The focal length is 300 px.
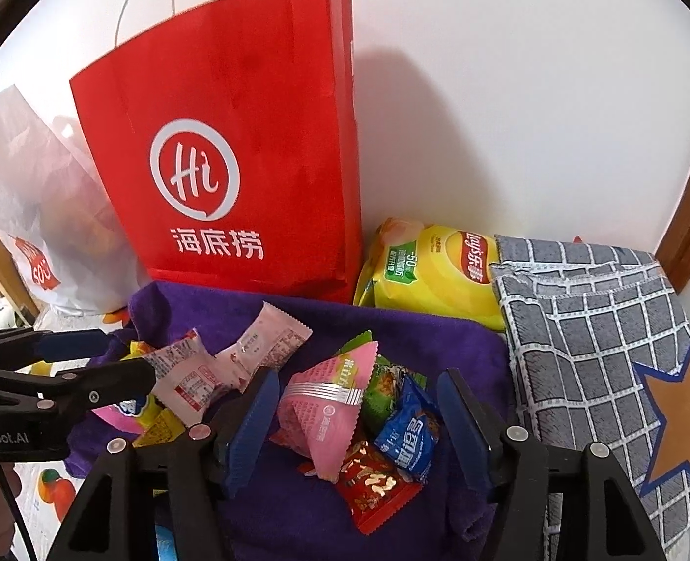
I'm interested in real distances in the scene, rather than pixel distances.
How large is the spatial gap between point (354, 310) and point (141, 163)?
0.703 feet

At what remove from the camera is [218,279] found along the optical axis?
26.5 centimetres

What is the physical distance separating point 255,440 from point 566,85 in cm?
36.1

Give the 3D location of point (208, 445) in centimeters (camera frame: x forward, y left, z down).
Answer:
(6.8, 3.8, 4.5)

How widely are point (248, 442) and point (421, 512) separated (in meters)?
0.149

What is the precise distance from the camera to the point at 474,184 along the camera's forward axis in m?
0.288

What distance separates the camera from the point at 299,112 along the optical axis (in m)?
0.149

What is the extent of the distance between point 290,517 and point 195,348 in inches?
5.84

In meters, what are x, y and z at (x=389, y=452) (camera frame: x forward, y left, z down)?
(0.156, -0.026, 0.100)

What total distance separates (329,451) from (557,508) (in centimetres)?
14.3

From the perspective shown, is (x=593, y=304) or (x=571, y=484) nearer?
(x=571, y=484)

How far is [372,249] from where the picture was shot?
292 mm

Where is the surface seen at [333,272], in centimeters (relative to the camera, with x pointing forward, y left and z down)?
(23.3, 0.9, -0.6)

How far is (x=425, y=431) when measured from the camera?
0.169 m

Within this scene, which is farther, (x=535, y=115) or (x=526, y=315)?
(x=535, y=115)

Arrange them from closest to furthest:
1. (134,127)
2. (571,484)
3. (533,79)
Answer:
(571,484) < (134,127) < (533,79)

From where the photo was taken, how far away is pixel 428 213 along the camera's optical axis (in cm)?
31.9

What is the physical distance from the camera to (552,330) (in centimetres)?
20.7

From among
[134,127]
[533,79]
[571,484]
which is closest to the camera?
[571,484]

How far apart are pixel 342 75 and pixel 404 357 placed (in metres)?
0.210

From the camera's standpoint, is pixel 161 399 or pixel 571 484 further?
pixel 161 399

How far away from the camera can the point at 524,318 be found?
0.193 metres

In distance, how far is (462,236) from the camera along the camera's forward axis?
287 mm
